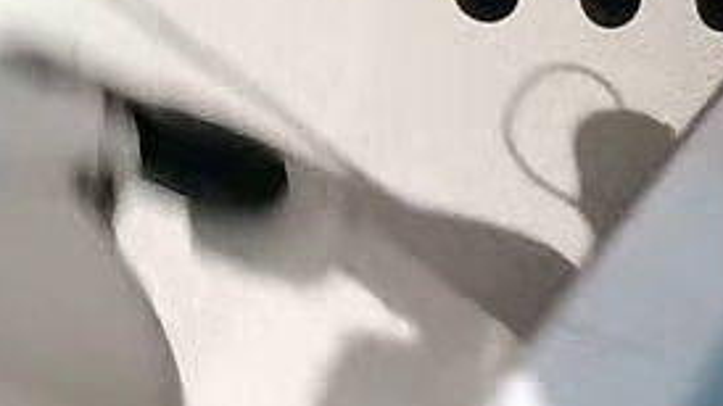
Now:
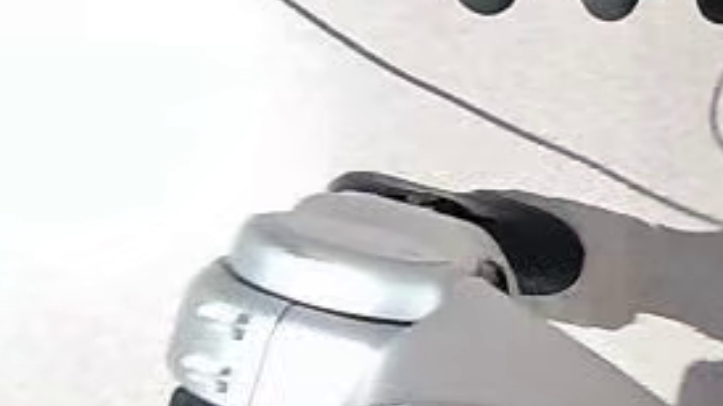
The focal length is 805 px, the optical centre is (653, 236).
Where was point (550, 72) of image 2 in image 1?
[295, 11]
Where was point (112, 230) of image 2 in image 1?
out of view
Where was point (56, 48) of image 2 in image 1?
out of view
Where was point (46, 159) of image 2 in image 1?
out of view
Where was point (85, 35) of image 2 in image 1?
out of view
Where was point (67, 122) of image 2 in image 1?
out of view
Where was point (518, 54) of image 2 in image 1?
out of view
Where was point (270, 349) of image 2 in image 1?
out of view
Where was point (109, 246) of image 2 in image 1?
out of view
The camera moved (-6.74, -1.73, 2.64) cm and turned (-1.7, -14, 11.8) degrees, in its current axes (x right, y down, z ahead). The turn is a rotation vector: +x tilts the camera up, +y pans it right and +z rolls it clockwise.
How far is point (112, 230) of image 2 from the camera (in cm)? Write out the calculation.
In image 1: out of view, so can't triangulate
Estimated depth ≈ 57.8 cm
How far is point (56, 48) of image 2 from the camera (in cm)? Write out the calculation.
In image 1: out of view, so can't triangulate
Estimated depth ≈ 56.4 cm
